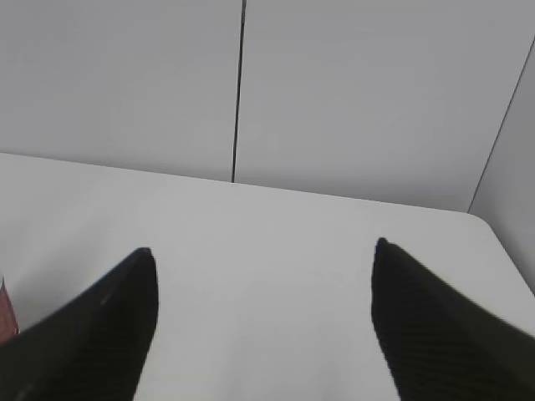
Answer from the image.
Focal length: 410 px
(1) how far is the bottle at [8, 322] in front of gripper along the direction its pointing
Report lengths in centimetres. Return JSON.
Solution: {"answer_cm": 14.6}
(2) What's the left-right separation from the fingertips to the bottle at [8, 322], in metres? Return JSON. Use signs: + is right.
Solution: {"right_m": -0.191}
